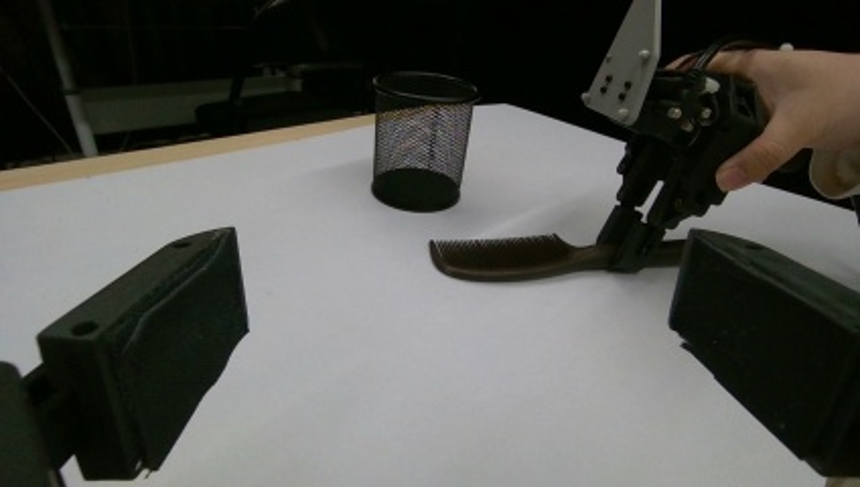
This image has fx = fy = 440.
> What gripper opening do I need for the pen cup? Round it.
3 inches
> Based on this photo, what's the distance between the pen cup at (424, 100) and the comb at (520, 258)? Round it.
5 inches
